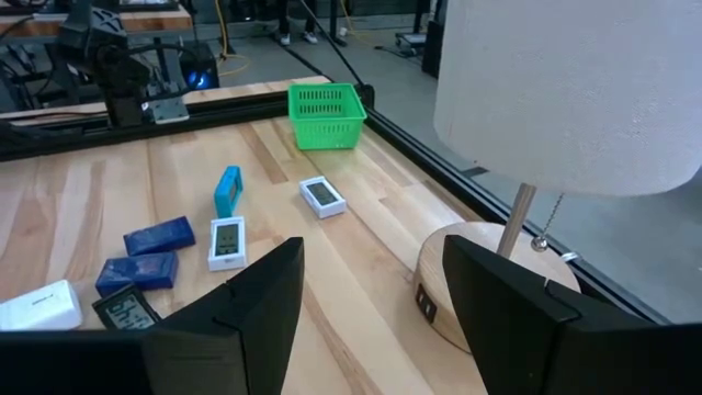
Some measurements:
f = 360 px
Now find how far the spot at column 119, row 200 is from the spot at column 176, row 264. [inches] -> About 6 inches.
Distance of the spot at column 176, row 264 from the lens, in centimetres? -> About 34 centimetres.
